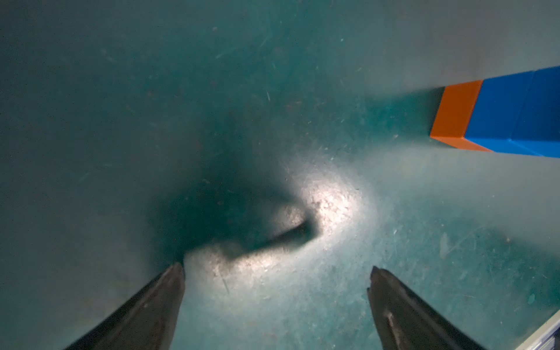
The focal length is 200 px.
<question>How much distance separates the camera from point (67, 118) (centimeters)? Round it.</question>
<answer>8 cm</answer>
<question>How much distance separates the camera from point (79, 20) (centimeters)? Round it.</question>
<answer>7 cm</answer>
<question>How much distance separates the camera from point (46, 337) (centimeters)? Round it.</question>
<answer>9 cm</answer>
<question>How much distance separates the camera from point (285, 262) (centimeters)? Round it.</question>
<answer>11 cm</answer>
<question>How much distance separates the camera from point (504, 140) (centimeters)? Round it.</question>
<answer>9 cm</answer>
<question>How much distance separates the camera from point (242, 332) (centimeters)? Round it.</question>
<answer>11 cm</answer>
